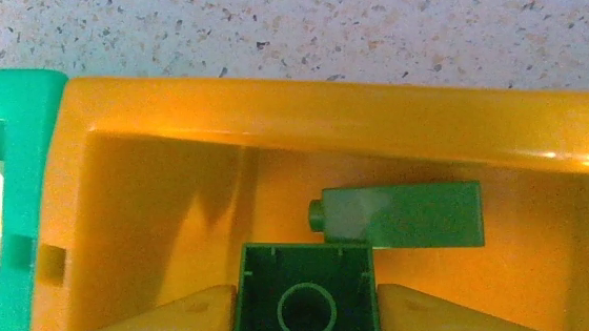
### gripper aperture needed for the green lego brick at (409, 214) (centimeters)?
Approx. 1.4 centimeters

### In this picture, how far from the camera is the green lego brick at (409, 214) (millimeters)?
Approx. 96 millimeters

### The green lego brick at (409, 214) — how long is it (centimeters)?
Approx. 4.0 centimeters

